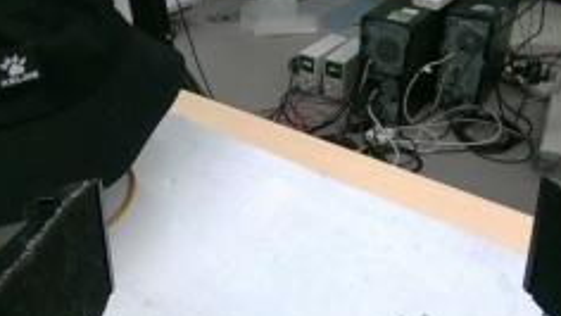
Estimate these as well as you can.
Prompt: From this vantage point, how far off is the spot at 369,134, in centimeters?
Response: approximately 166.5 centimeters

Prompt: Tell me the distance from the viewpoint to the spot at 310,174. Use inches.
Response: approximately 20.2 inches

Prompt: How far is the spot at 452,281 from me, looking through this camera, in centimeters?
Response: approximately 40.0 centimeters

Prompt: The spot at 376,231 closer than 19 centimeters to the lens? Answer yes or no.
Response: no

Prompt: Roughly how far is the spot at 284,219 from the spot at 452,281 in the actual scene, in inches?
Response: approximately 5.9 inches

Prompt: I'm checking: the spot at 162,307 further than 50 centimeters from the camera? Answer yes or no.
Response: no

